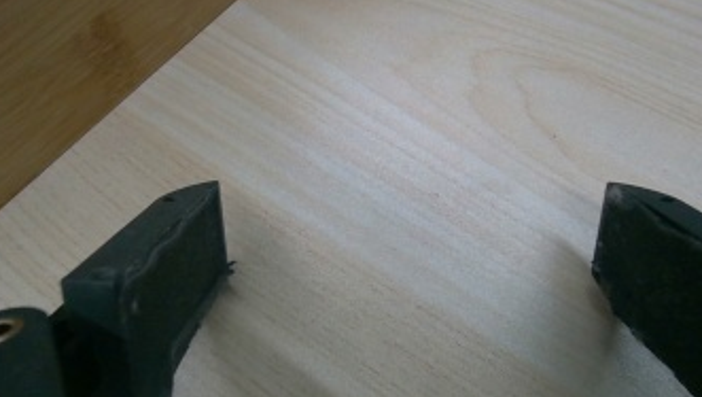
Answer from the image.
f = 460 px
Prompt: Is the spot at x=387, y=215 out past 5 cm from the camera? Reply YES or NO.
Response: YES

Prompt: camera to the spot at x=639, y=385 distance pls
Response: approximately 9 cm

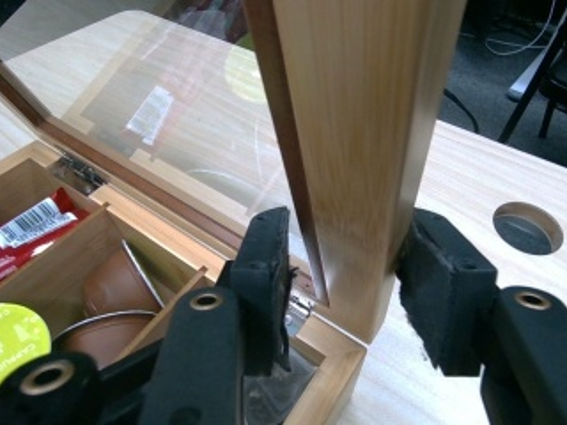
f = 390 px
Prompt: Is the spot at x=186, y=254 out past 40 cm from the camera? Reply YES or NO.
Response: NO

Prompt: camera to the spot at x=277, y=388 distance pls
Response: approximately 15 cm

